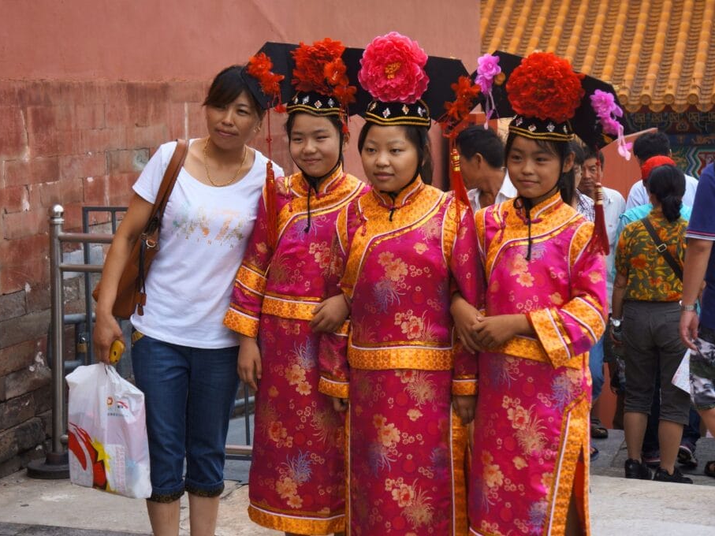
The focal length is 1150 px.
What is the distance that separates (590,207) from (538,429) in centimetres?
250

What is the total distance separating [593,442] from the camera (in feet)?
24.2

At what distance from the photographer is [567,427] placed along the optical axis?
3.49m

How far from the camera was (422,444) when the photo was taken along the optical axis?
3591 millimetres

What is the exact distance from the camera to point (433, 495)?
3.61 metres

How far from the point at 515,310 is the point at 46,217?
3.05 m

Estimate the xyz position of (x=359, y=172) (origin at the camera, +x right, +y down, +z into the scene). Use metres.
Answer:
(0.02, -0.82, 9.85)

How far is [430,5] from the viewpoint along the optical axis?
11.6 meters

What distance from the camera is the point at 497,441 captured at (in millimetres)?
3506

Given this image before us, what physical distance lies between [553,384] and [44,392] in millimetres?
3125

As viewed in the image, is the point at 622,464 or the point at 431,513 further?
the point at 622,464

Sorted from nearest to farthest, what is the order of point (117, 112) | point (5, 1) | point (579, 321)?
point (579, 321)
point (5, 1)
point (117, 112)

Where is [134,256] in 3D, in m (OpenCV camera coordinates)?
(-0.76, -0.04, 3.95)

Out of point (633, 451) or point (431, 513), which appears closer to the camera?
point (431, 513)

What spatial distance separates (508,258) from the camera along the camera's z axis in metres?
3.56

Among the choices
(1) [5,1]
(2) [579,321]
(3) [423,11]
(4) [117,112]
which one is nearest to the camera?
(2) [579,321]

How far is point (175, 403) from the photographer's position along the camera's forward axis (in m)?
3.95

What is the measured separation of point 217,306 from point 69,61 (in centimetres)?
251

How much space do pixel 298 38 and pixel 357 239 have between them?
5.35 m

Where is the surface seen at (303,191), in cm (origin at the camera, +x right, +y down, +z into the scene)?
(-19, -26, 394)

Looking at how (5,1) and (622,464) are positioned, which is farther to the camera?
(622,464)

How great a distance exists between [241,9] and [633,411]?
378 centimetres

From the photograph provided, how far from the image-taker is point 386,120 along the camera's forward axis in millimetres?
3636
